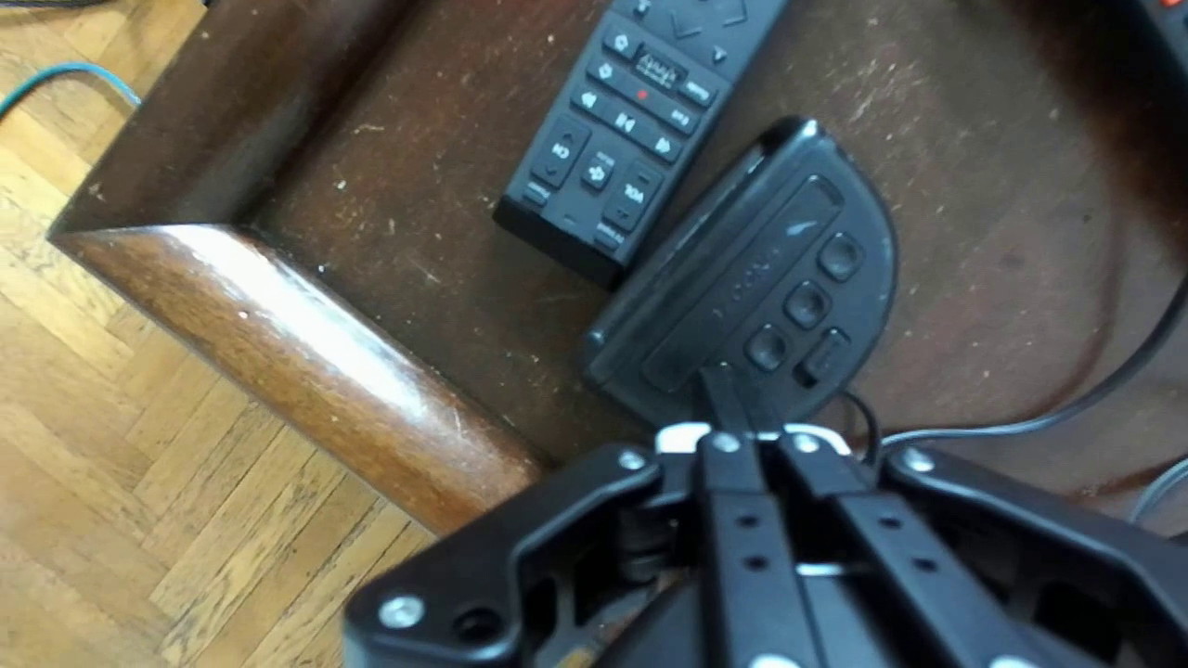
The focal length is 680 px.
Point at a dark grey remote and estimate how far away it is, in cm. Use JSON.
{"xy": [665, 57], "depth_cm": 19.5}
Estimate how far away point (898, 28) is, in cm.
21.3
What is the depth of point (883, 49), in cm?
21.4
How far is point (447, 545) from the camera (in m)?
0.097
